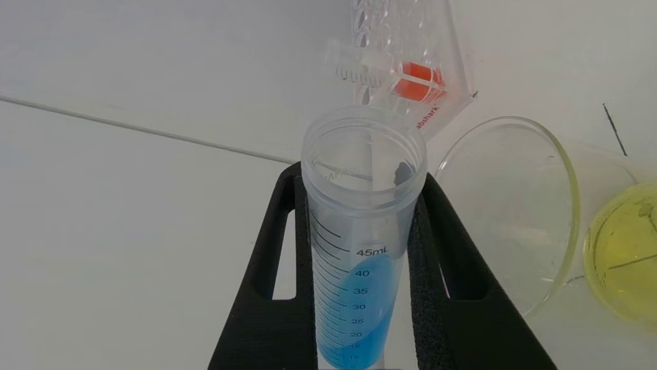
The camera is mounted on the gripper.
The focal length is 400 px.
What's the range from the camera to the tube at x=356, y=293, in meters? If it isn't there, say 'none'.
That's 0.125 m.
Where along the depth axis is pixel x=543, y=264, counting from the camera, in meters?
Around 0.255 m.
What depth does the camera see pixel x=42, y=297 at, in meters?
The depth is 0.320 m.
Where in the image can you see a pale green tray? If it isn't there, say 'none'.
none
